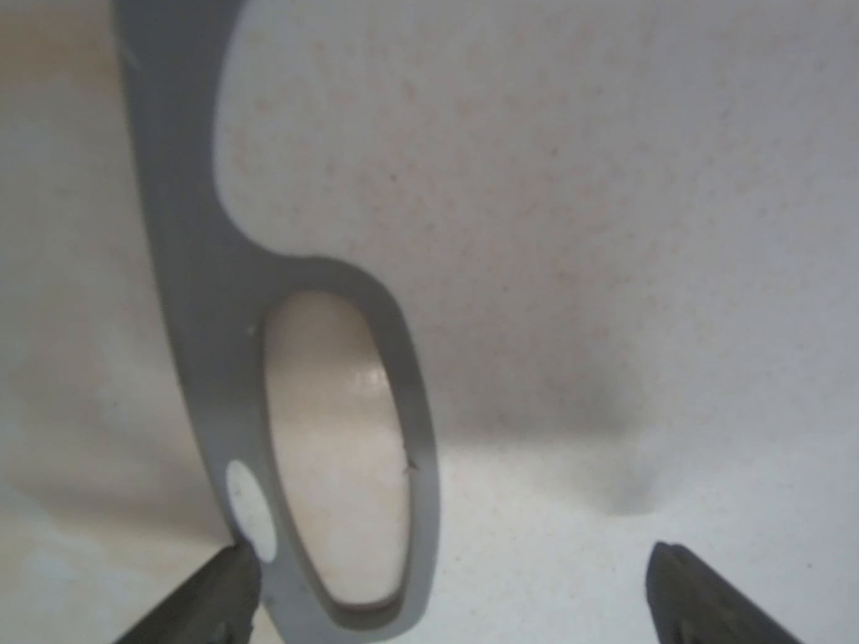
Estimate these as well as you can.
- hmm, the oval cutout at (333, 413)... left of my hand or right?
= left
